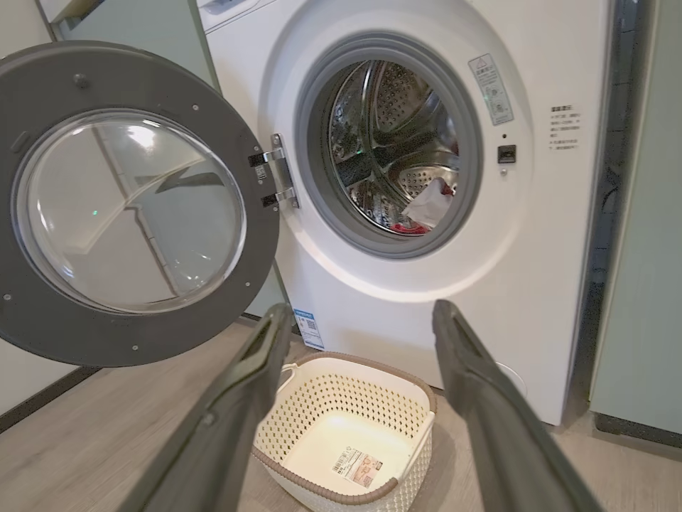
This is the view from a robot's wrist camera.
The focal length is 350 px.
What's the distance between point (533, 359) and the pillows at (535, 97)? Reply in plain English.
I don't see any pillows in this image.

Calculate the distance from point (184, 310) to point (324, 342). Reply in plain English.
The distance of point (184, 310) from point (324, 342) is about 37.5 centimeters.

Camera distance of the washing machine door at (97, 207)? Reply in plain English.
The photo places the washing machine door at (97, 207) at a depth of 47.6 centimeters.

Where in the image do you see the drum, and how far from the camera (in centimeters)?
(395, 150), 85.1 centimeters

